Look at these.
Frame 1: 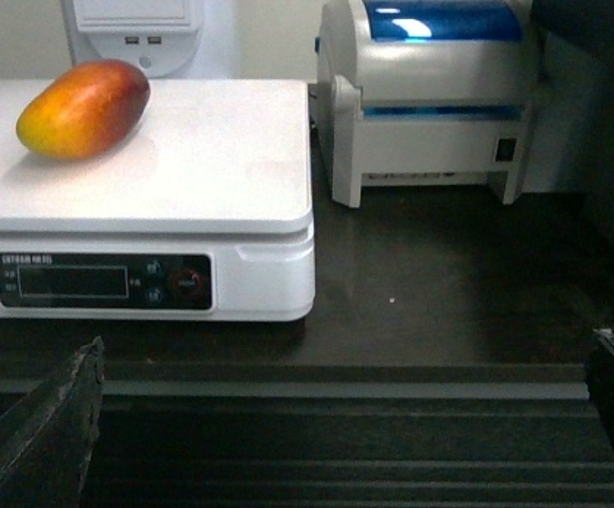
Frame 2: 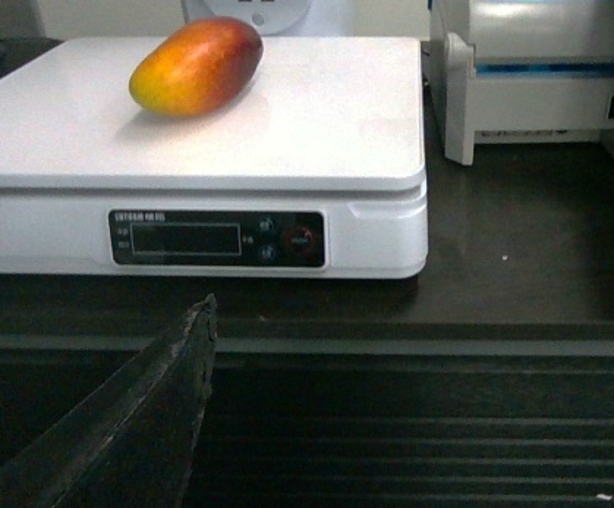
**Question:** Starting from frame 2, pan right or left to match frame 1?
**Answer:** right

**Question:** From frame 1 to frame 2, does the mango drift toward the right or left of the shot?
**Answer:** right

